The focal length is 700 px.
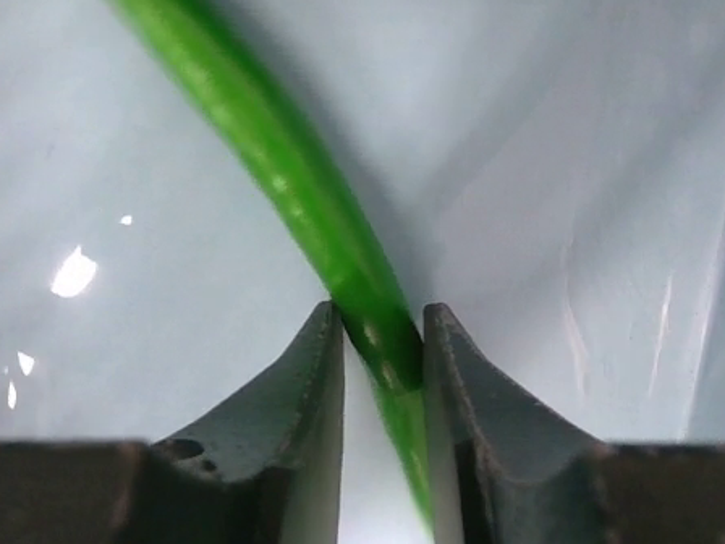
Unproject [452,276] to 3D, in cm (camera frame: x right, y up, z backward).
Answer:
(2.0, -0.1, -15.3)

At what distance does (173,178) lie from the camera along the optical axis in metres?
0.137

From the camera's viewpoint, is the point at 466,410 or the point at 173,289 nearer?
the point at 466,410

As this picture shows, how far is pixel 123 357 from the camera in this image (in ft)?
0.498

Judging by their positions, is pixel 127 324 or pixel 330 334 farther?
pixel 127 324

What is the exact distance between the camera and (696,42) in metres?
0.136

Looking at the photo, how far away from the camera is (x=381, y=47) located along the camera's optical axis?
0.428 ft

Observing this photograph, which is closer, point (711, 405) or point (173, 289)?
point (173, 289)

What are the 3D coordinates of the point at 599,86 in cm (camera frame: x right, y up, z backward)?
(4.8, 3.8, -13.9)

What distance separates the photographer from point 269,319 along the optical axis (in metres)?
0.152

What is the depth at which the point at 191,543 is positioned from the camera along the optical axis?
42 mm

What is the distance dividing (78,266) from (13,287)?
13mm

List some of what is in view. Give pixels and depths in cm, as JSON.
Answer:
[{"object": "long green pod", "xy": [261, 136], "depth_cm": 12.9}]

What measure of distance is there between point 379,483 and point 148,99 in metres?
0.105

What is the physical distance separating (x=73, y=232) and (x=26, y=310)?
0.065ft

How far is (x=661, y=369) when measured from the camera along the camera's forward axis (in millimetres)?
170

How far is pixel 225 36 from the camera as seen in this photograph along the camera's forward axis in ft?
0.416

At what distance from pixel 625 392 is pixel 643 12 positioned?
3.57 inches
